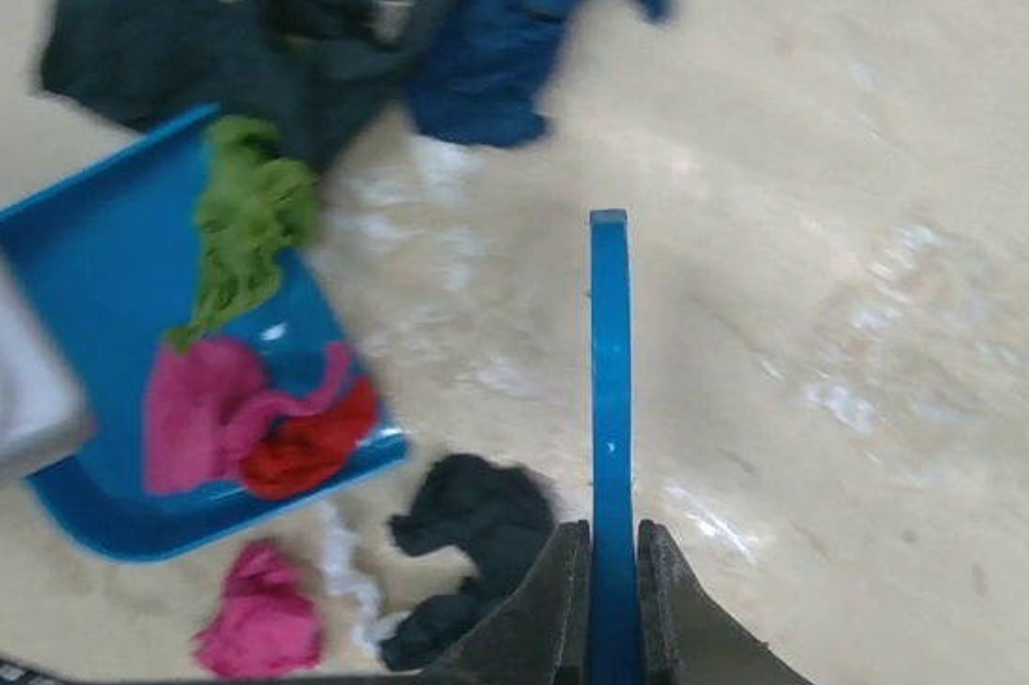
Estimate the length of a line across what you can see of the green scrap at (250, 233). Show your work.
Physical span ≈ 6.0 cm
Edges: (234, 318), (272, 125)
Span in the image = √((272 - 234)² + (318 - 125)²) = 197 px
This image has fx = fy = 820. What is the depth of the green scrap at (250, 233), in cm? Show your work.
Depth = focal length · physical span / span in the image = 820 · 6.0 / 197 = 25.0 cm
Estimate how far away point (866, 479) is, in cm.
30.4
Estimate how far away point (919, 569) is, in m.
0.316
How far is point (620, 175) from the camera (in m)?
0.266
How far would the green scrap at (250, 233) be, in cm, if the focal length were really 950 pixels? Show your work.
Depth = focal length · physical span / span in the image = 950 · 6.0 / 197 = 28.9 cm
